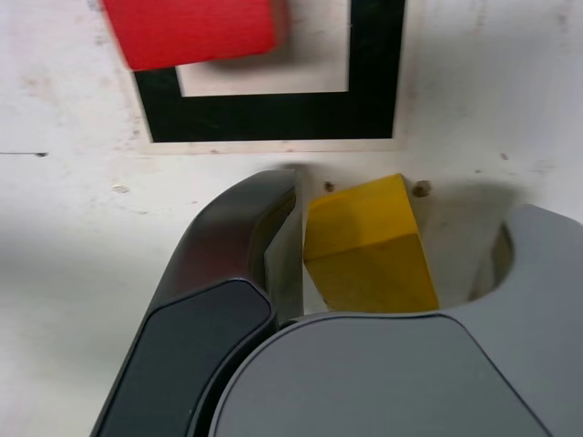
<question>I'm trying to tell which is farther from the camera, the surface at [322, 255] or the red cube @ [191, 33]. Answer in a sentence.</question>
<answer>Depth comparison of the surface at [322, 255] and the red cube @ [191, 33]: the farther is the surface at [322, 255].</answer>
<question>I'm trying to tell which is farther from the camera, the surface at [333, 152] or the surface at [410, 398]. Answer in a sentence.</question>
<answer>Depth comparison of the surface at [333, 152] and the surface at [410, 398]: the farther is the surface at [333, 152].</answer>
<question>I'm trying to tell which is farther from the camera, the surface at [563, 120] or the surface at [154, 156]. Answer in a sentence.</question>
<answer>Depth comparison of the surface at [563, 120] and the surface at [154, 156]: the farther is the surface at [154, 156].</answer>
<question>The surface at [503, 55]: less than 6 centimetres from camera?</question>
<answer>No</answer>
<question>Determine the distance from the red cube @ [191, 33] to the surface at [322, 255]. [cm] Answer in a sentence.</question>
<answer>The red cube @ [191, 33] and the surface at [322, 255] sit about 7.4 centimetres from each other.</answer>
